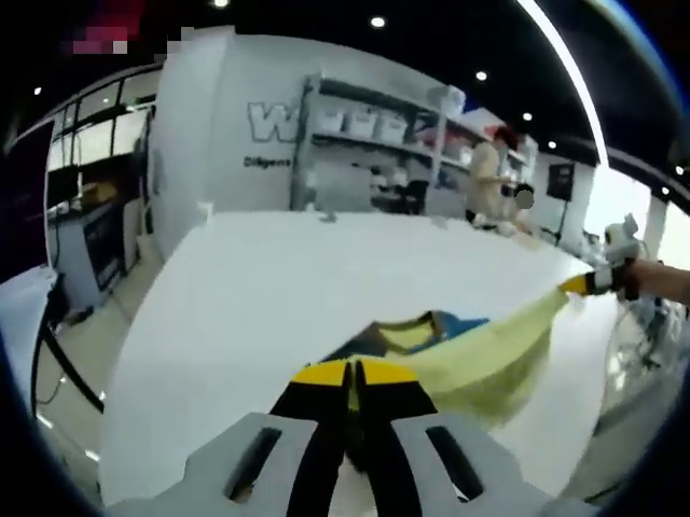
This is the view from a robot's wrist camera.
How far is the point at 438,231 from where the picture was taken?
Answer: Estimated at 101.9 cm.
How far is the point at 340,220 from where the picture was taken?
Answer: Estimated at 95.5 cm.
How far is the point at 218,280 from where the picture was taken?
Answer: Estimated at 43.3 cm.
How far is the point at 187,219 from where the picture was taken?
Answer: Estimated at 203.0 cm.
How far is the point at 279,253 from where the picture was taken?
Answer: Estimated at 58.8 cm.
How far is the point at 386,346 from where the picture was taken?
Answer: Estimated at 32.5 cm.
